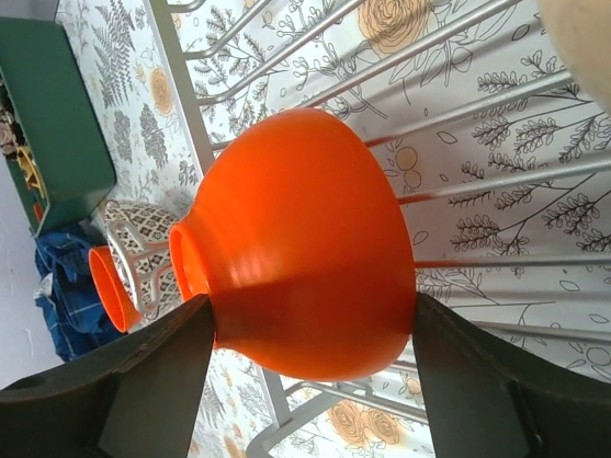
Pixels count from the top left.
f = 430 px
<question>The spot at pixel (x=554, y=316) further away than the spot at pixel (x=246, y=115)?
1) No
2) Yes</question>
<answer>1</answer>
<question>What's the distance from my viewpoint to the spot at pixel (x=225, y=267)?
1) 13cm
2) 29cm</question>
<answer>1</answer>
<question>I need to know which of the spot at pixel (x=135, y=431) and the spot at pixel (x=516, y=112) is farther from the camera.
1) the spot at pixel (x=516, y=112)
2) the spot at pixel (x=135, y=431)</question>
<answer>1</answer>
